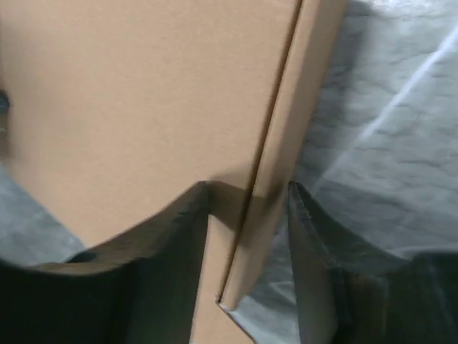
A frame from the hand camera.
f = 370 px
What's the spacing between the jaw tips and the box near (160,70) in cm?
5.9 cm
